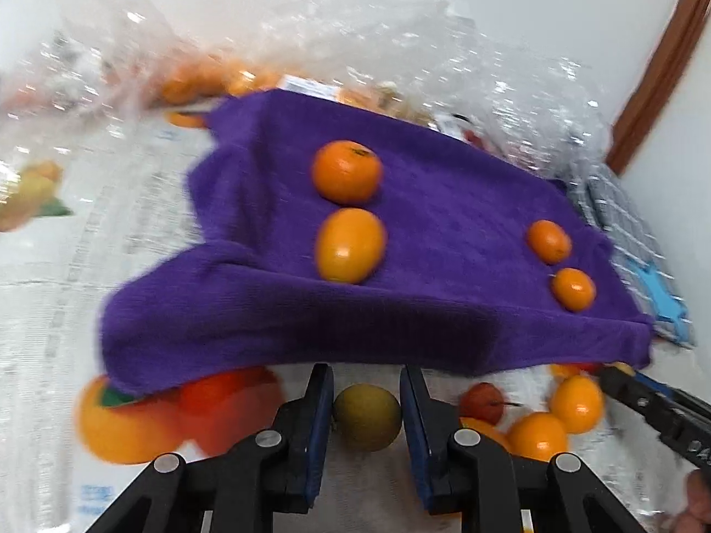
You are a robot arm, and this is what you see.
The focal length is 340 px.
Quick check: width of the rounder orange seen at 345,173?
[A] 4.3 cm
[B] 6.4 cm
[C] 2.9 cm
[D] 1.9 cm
[A]
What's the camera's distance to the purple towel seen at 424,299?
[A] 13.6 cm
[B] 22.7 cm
[A]
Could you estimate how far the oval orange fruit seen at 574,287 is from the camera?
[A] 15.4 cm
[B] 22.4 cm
[B]
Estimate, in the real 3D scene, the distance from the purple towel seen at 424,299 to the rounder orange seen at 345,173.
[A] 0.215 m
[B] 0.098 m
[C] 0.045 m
[B]
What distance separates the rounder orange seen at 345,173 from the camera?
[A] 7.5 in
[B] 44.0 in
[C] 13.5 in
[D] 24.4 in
[A]
